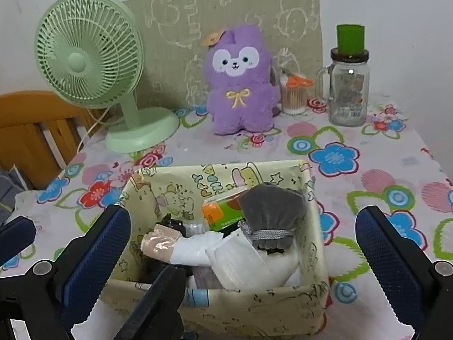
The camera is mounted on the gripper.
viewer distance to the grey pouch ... 230mm
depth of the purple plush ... 525mm
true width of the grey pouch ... 49mm
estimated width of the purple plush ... 123mm
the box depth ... 324mm
